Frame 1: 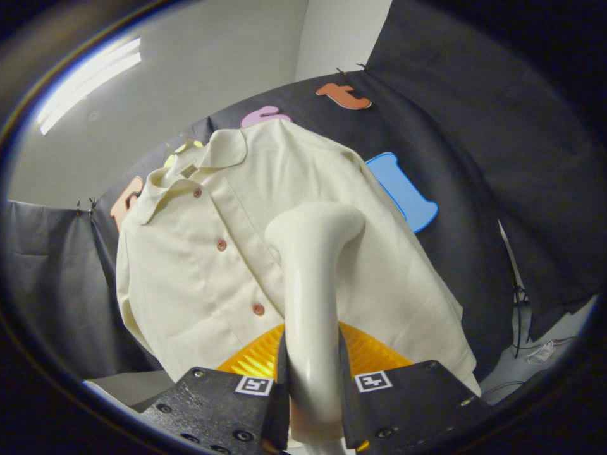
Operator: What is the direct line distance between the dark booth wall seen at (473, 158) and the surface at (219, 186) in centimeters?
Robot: ~84.5 centimetres
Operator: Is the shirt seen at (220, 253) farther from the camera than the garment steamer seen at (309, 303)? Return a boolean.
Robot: true
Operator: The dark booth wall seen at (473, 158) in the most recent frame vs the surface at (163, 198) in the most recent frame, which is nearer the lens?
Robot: the surface at (163, 198) in the most recent frame
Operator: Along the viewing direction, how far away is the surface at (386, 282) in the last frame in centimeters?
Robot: ~19.8 centimetres
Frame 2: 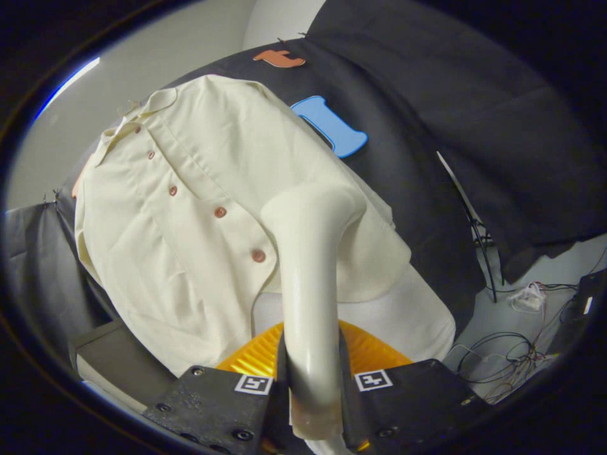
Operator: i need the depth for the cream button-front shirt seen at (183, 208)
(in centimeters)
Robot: ~22.1 centimetres
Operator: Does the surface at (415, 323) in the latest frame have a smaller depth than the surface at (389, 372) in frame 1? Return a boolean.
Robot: false
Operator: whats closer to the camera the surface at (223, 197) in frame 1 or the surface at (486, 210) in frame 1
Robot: the surface at (223, 197) in frame 1
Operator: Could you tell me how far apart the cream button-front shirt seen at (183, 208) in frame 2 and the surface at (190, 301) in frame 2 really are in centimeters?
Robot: ~12.6 centimetres
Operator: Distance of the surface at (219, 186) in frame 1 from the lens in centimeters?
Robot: ~26.9 centimetres
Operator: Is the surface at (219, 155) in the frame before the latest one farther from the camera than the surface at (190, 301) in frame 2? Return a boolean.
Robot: true
